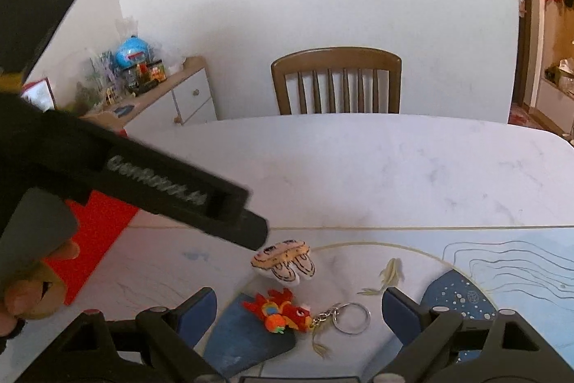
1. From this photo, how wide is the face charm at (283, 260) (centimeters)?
~4.5 cm
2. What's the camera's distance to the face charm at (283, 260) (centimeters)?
~24.9 cm
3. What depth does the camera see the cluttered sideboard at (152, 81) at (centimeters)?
~87.2 cm
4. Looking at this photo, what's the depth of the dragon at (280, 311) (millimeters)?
~231 mm
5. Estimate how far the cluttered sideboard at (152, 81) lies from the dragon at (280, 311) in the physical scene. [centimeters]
~96.5 cm
